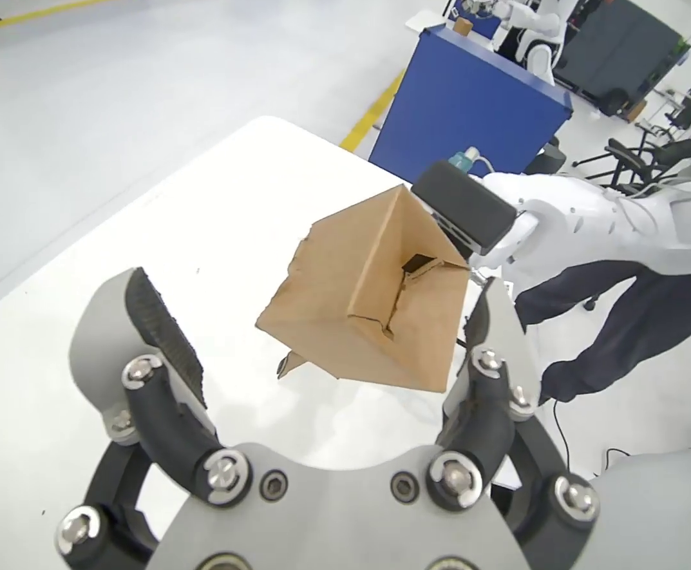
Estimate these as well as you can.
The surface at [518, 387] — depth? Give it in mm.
85 mm
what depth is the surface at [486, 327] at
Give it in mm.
100 mm
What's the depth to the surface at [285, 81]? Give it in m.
2.12 m
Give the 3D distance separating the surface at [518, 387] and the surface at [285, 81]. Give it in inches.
101 in
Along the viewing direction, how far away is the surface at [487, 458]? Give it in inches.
3 in
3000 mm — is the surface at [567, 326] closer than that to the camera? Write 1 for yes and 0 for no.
1
